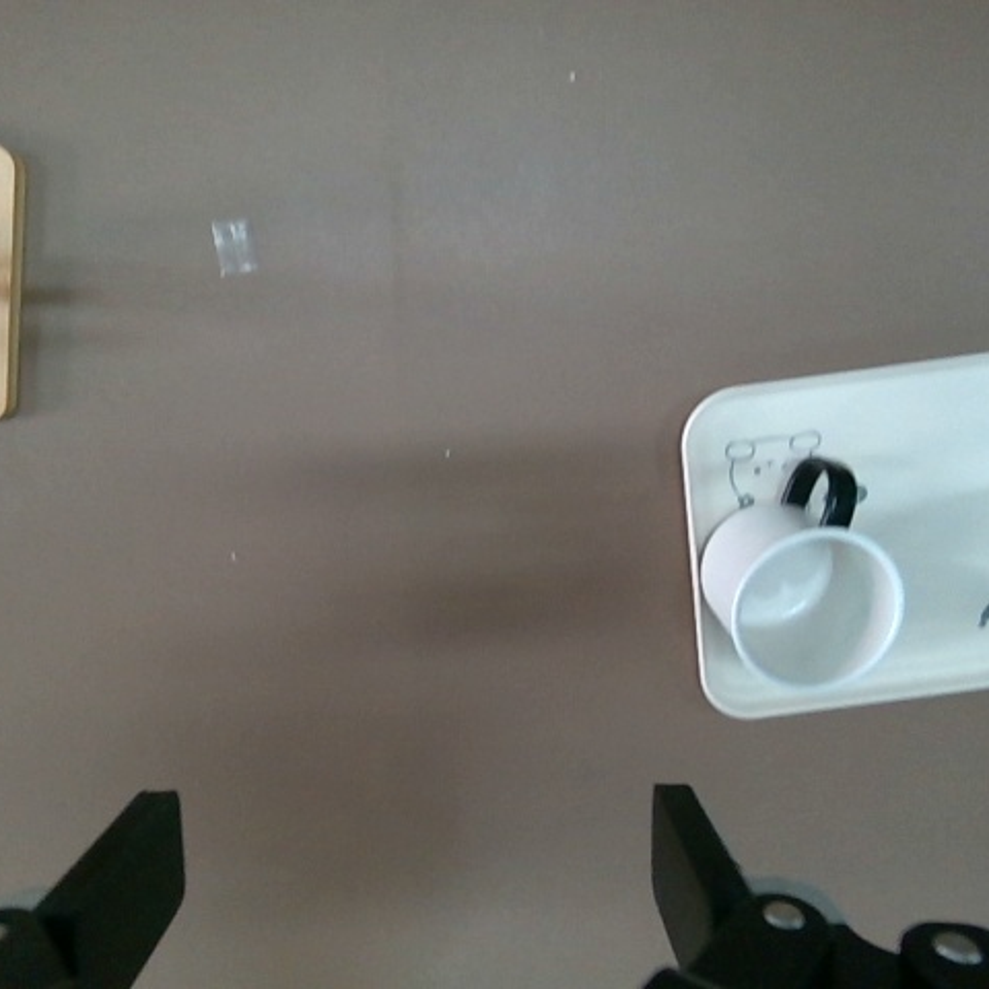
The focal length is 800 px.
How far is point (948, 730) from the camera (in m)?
0.538
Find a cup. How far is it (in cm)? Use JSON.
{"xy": [806, 596], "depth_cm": 51.4}
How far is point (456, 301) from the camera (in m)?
0.474
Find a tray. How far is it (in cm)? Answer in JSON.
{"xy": [948, 441], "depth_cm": 49.3}
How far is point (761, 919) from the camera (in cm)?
10.3
